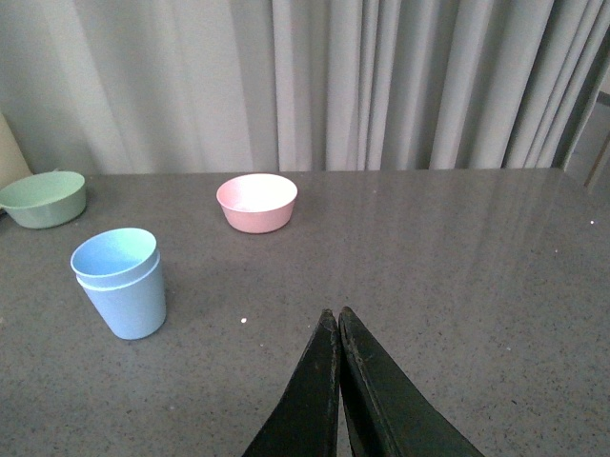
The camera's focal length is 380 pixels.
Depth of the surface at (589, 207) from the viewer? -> Approx. 631 mm.
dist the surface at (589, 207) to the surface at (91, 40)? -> Approx. 858 mm.
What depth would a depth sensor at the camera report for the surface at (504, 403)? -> Approx. 331 mm.
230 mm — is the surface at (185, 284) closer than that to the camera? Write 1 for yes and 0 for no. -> 0
